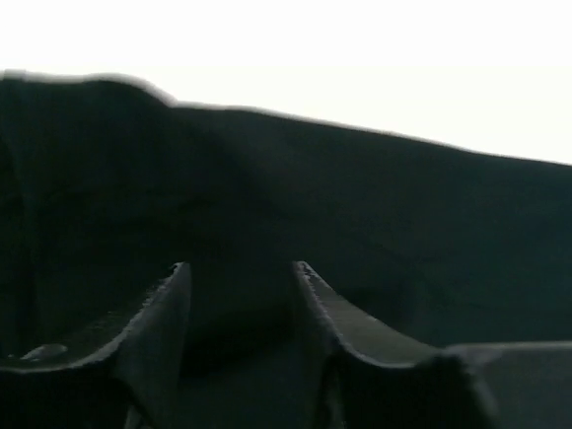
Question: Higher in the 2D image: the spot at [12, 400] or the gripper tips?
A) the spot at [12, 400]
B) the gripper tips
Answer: B

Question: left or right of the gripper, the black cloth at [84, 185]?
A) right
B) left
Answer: B

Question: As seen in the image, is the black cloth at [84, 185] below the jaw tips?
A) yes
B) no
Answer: B

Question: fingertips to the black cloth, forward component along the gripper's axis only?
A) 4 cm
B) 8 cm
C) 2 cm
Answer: A

